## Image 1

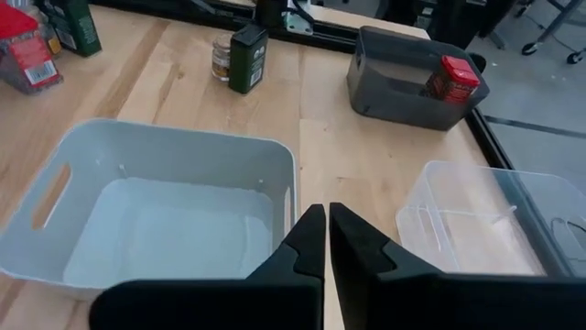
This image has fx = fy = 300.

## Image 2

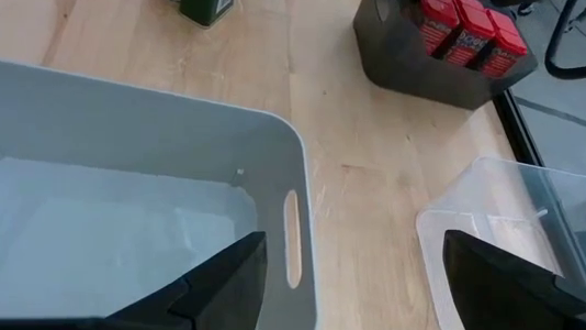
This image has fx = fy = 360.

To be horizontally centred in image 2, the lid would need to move left.
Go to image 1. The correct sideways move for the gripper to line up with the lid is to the right.
